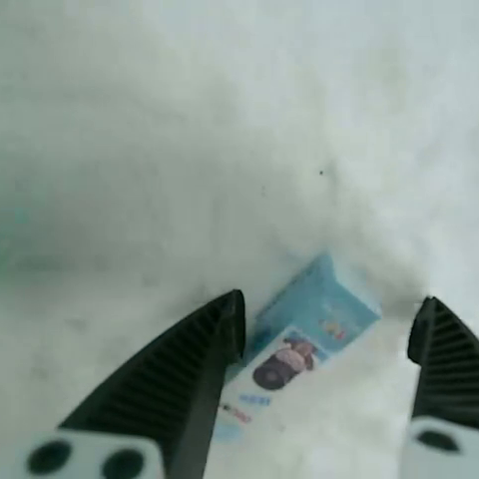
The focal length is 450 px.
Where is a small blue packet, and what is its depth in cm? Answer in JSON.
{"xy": [324, 309], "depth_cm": 12.5}
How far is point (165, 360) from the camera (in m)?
0.101
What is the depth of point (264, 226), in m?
0.131
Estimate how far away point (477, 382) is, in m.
0.090
